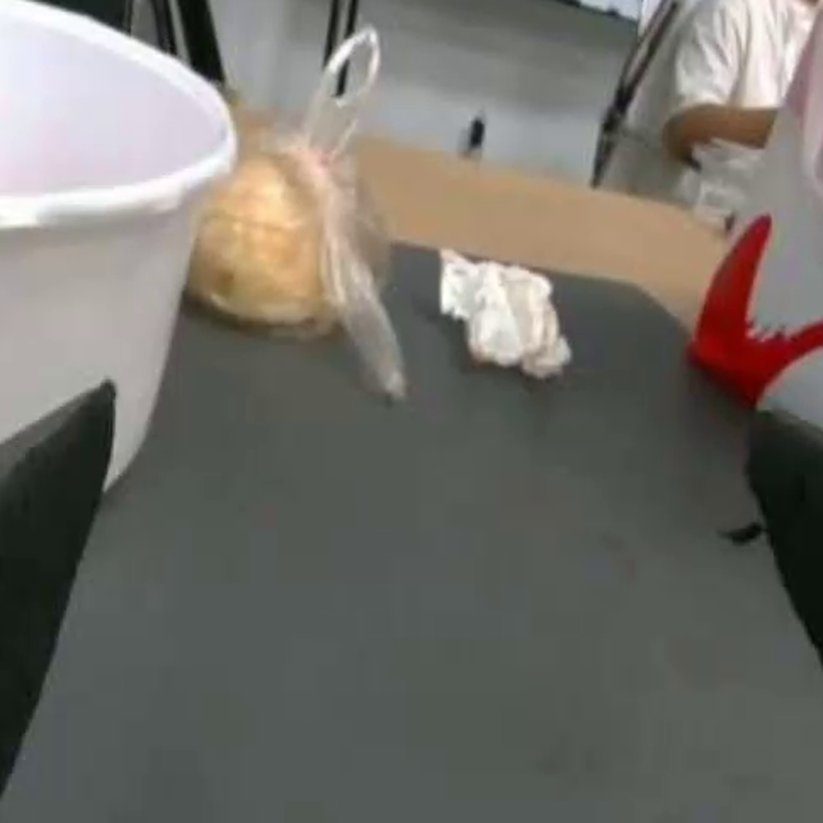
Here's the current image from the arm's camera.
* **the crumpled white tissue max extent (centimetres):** 6.5
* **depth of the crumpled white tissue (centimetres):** 44.0
